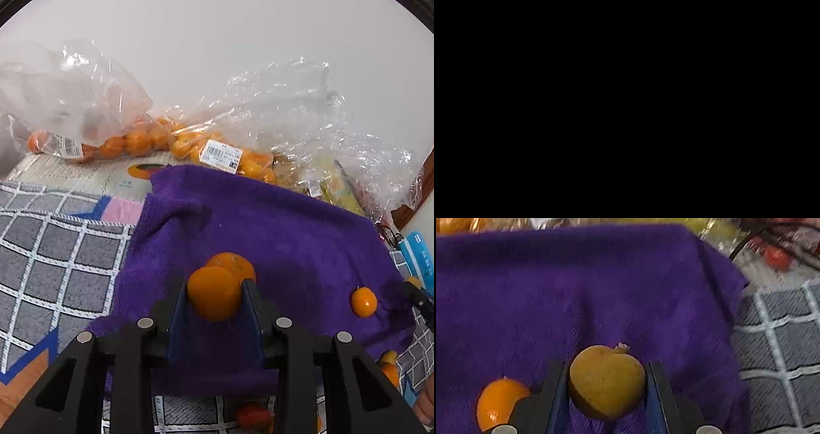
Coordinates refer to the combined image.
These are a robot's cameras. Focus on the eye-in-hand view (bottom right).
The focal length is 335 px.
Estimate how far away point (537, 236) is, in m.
0.256
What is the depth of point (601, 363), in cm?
10.7
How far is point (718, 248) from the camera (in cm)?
25.4
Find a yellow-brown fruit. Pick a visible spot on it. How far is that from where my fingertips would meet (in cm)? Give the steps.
Where the fingertips would meet: at (608, 377), depth ≈ 12.9 cm
Yellow-brown fruit: at (607, 386), depth ≈ 10.3 cm
Ahead = object depth − fingertip depth = 10.3 − 12.9 = -2.6 cm
Right of the fingertips ≈ -0.1 cm
Down from the fingertips ≈ -0.4 cm
Distance = √(ahead² + right² + down²) = √((-2.6)² + (-0.1)² + (-0.4)²) = 2.6 cm
